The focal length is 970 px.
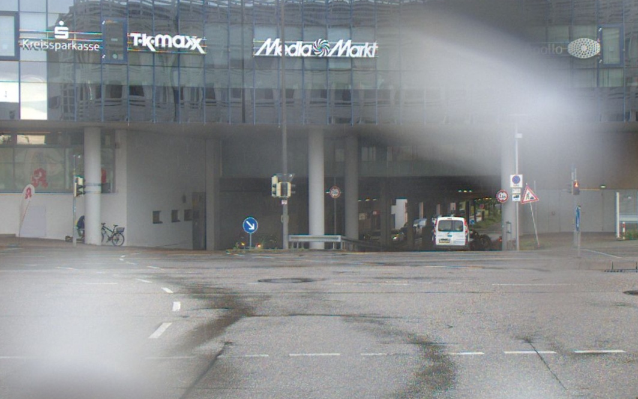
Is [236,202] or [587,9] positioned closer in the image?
[587,9]

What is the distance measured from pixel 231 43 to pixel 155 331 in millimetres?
35783

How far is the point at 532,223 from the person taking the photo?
5561 centimetres

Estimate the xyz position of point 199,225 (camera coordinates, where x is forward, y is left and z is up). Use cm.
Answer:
(5886, 728, -149)

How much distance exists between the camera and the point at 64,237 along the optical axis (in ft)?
159

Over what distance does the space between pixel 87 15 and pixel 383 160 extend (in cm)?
2103

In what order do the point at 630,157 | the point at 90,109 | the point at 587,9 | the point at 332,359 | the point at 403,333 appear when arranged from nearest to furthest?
the point at 332,359, the point at 403,333, the point at 90,109, the point at 587,9, the point at 630,157

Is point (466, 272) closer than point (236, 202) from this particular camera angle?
Yes

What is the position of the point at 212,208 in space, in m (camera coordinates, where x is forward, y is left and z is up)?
(59.73, 6.56, -0.53)

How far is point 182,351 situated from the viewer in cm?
980

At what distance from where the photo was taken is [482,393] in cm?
756

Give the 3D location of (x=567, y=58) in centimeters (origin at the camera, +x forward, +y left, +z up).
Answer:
(4738, -1212, 653)

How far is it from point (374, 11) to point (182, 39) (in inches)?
376

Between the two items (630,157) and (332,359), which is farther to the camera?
(630,157)

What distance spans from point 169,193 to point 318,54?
1306cm

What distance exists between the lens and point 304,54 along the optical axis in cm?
4648

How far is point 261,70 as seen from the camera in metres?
46.4

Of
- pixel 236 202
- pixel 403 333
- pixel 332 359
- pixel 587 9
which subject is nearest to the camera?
pixel 332 359

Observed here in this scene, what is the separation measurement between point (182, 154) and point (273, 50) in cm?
1229

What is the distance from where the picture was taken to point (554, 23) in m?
47.5

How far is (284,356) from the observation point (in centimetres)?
941

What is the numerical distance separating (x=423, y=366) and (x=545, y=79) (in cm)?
4084

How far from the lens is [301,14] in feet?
154
